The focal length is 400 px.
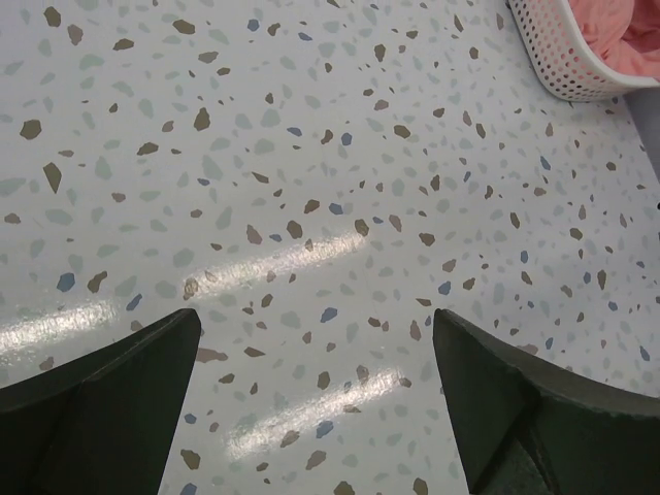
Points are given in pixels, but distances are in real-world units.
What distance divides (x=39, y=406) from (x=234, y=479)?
12.29 inches

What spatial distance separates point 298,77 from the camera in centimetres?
43.0

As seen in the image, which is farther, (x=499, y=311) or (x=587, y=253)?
(x=587, y=253)

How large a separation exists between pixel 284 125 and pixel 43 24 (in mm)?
228

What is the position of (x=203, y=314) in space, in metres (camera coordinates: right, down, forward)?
(-0.116, 0.055, 0.350)

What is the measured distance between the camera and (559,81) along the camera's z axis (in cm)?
52.6

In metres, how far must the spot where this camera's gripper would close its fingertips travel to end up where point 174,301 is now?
0.237

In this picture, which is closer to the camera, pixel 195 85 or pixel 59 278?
pixel 59 278

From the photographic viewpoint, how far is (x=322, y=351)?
0.377 metres

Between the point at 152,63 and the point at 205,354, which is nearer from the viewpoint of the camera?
the point at 205,354

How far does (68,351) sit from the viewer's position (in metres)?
0.312

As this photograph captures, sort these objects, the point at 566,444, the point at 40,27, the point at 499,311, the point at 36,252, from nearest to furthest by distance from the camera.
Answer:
the point at 566,444
the point at 36,252
the point at 40,27
the point at 499,311

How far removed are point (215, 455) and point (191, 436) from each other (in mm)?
25

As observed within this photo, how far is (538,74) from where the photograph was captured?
0.546 metres

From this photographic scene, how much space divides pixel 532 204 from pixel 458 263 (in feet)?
0.469

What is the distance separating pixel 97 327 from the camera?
1.056ft

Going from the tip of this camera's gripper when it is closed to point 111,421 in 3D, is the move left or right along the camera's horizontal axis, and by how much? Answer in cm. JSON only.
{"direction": "left", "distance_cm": 4.2}

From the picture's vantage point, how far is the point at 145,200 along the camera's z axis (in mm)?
354

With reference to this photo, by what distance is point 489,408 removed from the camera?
96 mm

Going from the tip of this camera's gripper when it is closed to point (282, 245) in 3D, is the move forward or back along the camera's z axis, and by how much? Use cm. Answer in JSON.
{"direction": "forward", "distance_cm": 23.8}

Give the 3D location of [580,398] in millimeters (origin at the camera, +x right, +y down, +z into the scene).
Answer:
(43, 26, 71)

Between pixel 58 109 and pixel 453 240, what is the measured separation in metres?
0.403

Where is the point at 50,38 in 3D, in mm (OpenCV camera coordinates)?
(-257, -190, 356)

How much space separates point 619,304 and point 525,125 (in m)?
0.263

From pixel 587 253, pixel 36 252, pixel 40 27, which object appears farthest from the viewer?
pixel 587 253

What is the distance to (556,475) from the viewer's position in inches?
2.67

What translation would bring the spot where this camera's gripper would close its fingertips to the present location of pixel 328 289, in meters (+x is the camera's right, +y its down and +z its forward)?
(0.000, 0.013, 0.244)
